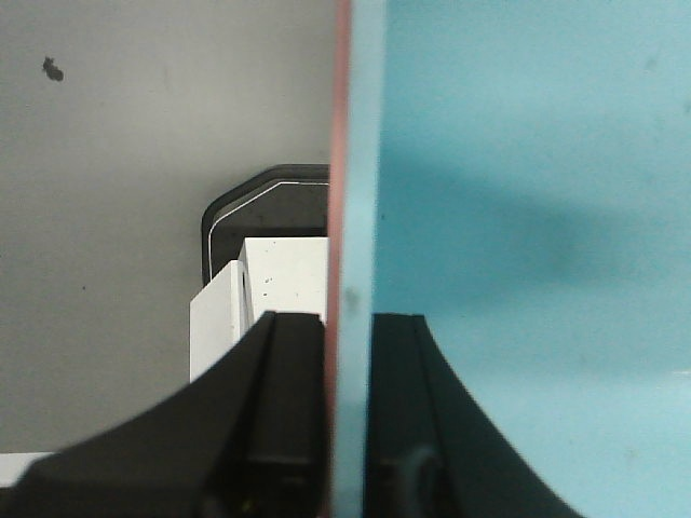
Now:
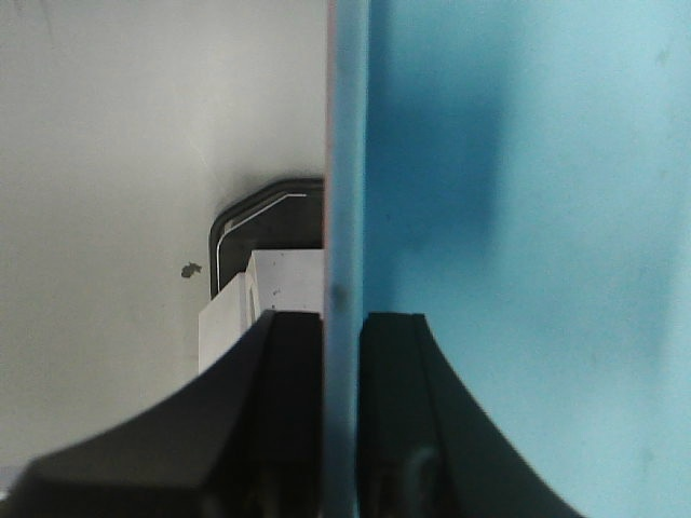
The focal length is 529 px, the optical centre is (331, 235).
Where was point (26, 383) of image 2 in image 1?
[17, 370]
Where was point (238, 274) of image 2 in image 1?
[230, 262]
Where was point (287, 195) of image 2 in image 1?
[280, 183]
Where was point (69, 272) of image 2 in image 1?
[60, 259]
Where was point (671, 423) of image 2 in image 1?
[662, 414]
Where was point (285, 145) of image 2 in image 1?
[278, 132]
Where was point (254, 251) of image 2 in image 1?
[246, 239]
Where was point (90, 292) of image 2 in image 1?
[80, 279]
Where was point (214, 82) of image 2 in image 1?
[206, 67]
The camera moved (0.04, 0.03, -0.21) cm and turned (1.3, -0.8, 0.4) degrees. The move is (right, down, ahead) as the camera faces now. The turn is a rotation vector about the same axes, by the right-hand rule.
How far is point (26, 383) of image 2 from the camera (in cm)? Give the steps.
Same point in image 1: (17, 370)
Lens distortion: small
Corrected for the turn = (17, 370) rotated by (-1.3, 0.8, -0.4) degrees = (26, 384)
Disparity in y = 384 - 383 = 1 px, too small to triangulate
Depth by eye ≈ 105.0 cm
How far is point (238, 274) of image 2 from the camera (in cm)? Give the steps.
Same point in image 1: (230, 262)
Lens distortion: small
Corrected for the turn = (230, 262) rotated by (-1.3, 0.8, -0.4) degrees = (238, 275)
Disparity in y = 275 - 274 = 1 px, too small to triangulate
Depth by eye ≈ 98.3 cm
